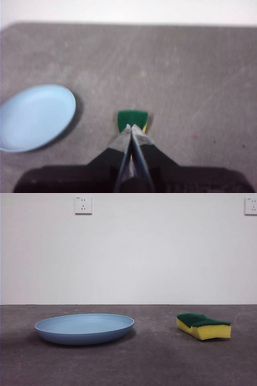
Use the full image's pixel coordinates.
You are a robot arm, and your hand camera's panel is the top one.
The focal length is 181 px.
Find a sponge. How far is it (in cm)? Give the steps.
Location: (132, 118)
Endpoints: (117, 121), (147, 121)
Size in the image = 147 - 117 = 30 px
True size ≈ 6.5 cm
Distance = focal length · true size / size in the image = 181 · 6.5 / 30 = 39.2 cm
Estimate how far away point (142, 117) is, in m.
0.389
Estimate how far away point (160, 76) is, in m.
0.525
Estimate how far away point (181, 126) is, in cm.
40.3
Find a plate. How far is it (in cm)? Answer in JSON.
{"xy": [36, 116], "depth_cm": 45.4}
